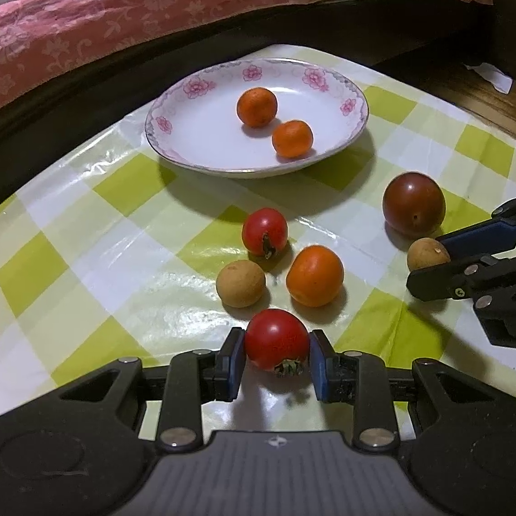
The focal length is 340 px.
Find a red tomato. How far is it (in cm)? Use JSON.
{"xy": [277, 339], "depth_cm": 13.7}
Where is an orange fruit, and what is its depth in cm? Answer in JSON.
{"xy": [315, 275], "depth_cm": 17.2}
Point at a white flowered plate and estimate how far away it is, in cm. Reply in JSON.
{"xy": [202, 143], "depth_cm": 26.4}
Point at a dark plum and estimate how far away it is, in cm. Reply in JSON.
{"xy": [414, 205], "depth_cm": 18.9}
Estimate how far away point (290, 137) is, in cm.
23.3
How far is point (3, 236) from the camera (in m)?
0.217
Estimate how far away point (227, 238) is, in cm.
21.7
